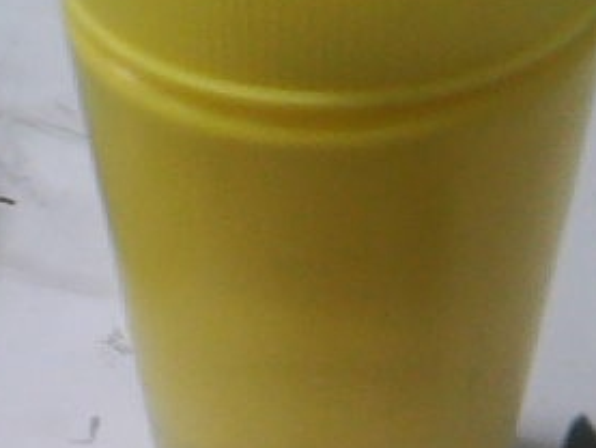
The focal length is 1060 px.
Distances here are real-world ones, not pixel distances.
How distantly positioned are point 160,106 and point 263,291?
2.7 cm

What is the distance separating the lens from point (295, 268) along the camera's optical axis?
0.388 ft

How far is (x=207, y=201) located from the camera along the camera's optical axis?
4.53 inches

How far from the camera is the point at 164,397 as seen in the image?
0.521 feet

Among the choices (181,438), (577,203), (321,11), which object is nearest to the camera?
(321,11)

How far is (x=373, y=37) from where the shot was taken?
3.83 inches

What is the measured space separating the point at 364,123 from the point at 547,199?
3.5 centimetres

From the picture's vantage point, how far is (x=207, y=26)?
3.92 inches

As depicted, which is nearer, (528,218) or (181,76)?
(181,76)

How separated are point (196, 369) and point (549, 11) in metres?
0.068

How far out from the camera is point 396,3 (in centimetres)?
9.5

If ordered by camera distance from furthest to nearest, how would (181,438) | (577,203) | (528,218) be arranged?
(577,203) → (181,438) → (528,218)

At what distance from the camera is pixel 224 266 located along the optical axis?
122 mm

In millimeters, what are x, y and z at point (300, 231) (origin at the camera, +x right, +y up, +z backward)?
(0, -1, -114)

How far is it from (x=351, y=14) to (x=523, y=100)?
0.022 meters

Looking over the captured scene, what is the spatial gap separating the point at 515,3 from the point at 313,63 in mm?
19

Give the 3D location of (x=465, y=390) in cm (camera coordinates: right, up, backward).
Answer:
(2.2, -2.2, -14.4)

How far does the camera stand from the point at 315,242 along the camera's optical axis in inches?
4.51

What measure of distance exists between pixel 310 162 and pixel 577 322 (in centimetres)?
17.6

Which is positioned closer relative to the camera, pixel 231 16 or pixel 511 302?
pixel 231 16

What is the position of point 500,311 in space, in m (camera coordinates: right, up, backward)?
(0.025, -0.011, -0.135)

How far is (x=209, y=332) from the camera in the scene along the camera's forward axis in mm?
133

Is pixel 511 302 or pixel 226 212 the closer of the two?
pixel 226 212
